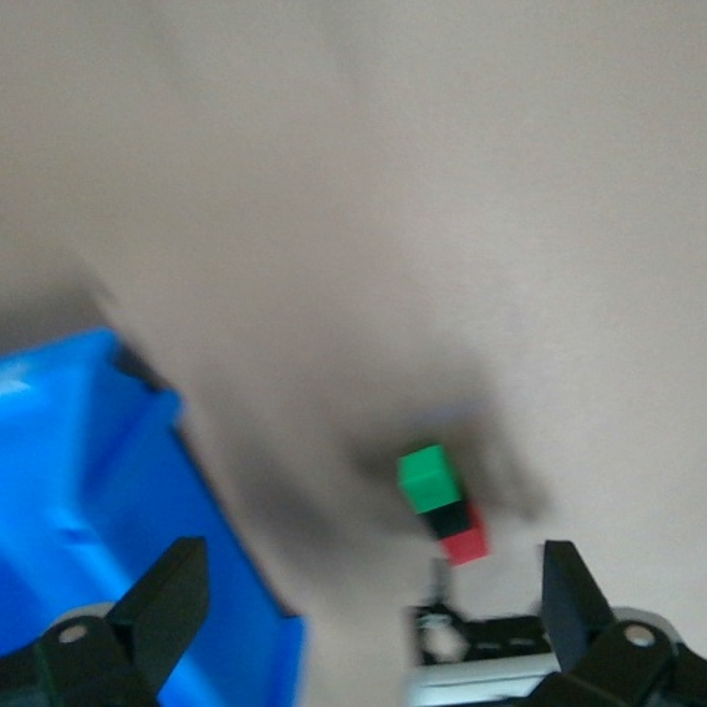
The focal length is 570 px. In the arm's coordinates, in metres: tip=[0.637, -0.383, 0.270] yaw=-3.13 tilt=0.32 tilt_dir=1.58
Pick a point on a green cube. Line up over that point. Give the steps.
Green cube: at (426, 475)
Where the gripper would land: (396, 311)
Offset right in the picture ~ 0.019 m
Offset up in the picture ~ -0.098 m
Picture right, in the arm's axes = (cos(yaw), sin(yaw)) = (cos(-3.13), sin(-3.13)) = (-1.000, -0.012)
Picture up, in the arm's axes = (-sin(yaw), cos(yaw)) = (0.012, -1.000)
Move = offset right * picture right + offset up * picture up = 0.019 * (-1.000, -0.012) + (-0.098) * (0.012, -1.000) = (-0.020, 0.098) m
Goal = tip + move = (0.637, -0.383) + (-0.020, 0.098) = (0.617, -0.285) m
Distance to move = sqrt((-0.020)**2 + 0.098**2) = 0.100 m
Already lined up (within 0.02 m)? 0.100 >= 0.02, so no
